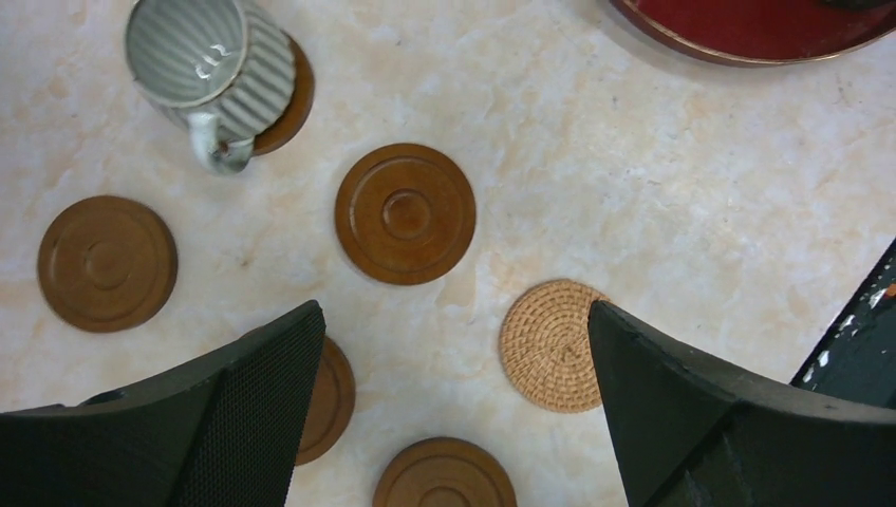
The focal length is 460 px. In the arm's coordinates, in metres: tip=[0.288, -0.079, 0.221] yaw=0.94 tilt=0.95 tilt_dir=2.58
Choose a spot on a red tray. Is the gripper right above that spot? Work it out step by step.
Red tray: at (732, 32)
Where the gripper would land: (480, 299)
Gap right in the picture ≈ 0.195 m
Gap up in the picture ≈ 0.208 m
Picture right, in the arm's axes = (cos(yaw), sin(yaw)) = (cos(0.94), sin(0.94)) = (0.590, 0.808)
Picture up, in the arm's axes = (-sin(yaw), cos(yaw)) = (-0.808, 0.590)
Move = gap right · picture right + gap up · picture up = 0.195 · (0.590, 0.808) + 0.208 · (-0.808, 0.590) = (-0.053, 0.280) m
Goal = tip + move = (0.288, -0.079) + (-0.053, 0.280) = (0.235, 0.201) m
Distance to move = √((-0.053)² + 0.280²) = 0.285 m
Lined up (within 0.02 m)? 0.285 ≥ 0.02, so no
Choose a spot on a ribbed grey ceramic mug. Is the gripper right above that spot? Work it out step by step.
Ribbed grey ceramic mug: at (206, 47)
Where the gripper would land: (480, 299)
Gap right in the picture ≈ -0.201 m
Gap up in the picture ≈ 0.185 m
Picture right, in the arm's axes = (cos(yaw), sin(yaw)) = (cos(0.94), sin(0.94)) = (0.590, 0.808)
Picture up, in the arm's axes = (-sin(yaw), cos(yaw)) = (-0.808, 0.590)
Move = gap right · picture right + gap up · picture up = -0.201 · (0.590, 0.808) + 0.185 · (-0.808, 0.590) = (-0.268, -0.053) m
Goal = tip + move = (0.288, -0.079) + (-0.268, -0.053) = (0.020, -0.132) m
Distance to move = √((-0.268)² + (-0.053)²) = 0.273 m
Lined up (within 0.02 m)? 0.273 ≥ 0.02, so no
